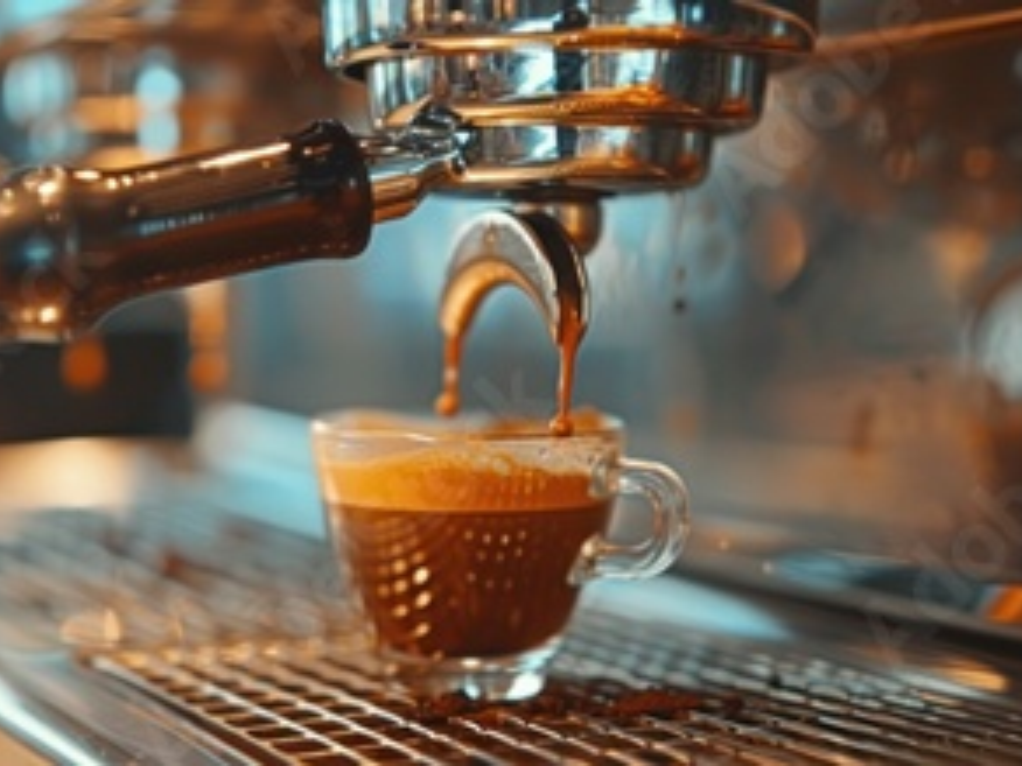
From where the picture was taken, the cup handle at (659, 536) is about 60.1 centimetres away.
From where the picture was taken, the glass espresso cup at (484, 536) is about 61.4 centimetres away.
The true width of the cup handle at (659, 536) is 2.2 centimetres.
